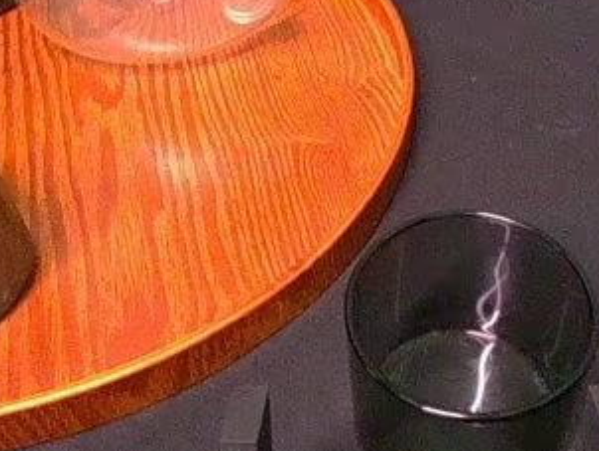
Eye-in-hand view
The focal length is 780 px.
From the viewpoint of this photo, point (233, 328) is 25.2 cm away.
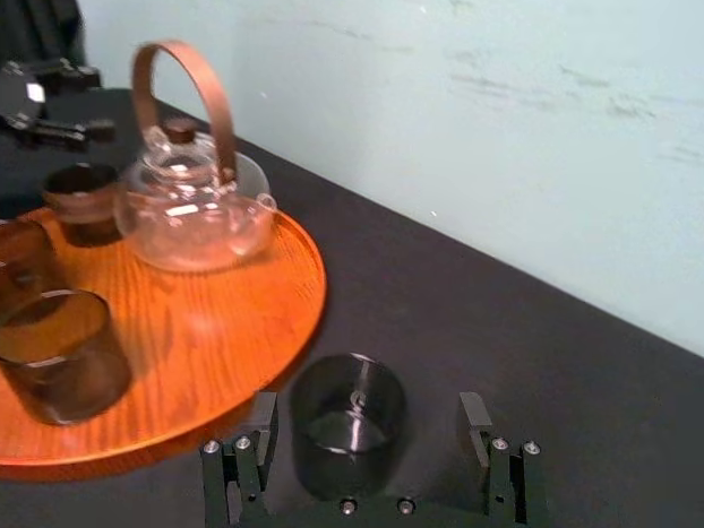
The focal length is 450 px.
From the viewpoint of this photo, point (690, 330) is 36.8 cm away.
